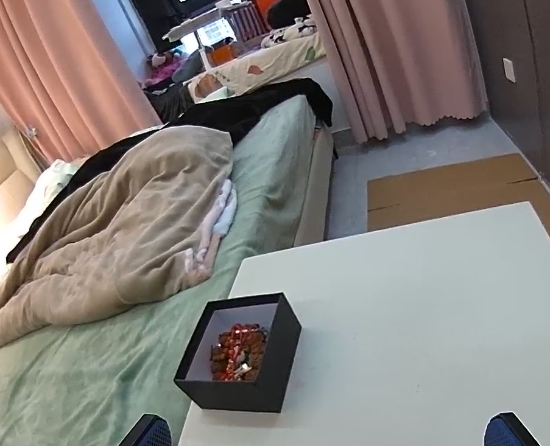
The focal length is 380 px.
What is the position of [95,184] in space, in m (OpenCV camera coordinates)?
(-0.500, -0.129, 0.967)

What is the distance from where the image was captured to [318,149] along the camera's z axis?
1.42 metres

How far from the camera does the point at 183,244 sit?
2.168 feet

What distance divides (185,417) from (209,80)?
184.1 cm

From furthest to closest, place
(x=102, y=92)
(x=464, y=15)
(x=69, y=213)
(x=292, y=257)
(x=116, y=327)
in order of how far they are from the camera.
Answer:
(x=102, y=92)
(x=464, y=15)
(x=69, y=213)
(x=116, y=327)
(x=292, y=257)

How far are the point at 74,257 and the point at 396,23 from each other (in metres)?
1.54

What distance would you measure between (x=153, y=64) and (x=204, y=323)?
2690 millimetres

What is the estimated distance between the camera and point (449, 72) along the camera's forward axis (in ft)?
5.03

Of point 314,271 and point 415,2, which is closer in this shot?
point 314,271

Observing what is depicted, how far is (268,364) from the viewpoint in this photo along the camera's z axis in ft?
1.11

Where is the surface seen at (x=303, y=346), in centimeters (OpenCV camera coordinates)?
(3.0, 13.7, 40.0)

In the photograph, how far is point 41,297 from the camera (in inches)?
29.99

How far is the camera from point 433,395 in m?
0.28

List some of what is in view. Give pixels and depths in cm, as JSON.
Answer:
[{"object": "jewelry", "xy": [240, 353], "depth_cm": 38.9}]

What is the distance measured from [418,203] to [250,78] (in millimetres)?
1090

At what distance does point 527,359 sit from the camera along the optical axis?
0.26 meters

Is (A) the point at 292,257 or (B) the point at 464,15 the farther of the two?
(B) the point at 464,15

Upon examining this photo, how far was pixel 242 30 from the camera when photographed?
240.6 cm
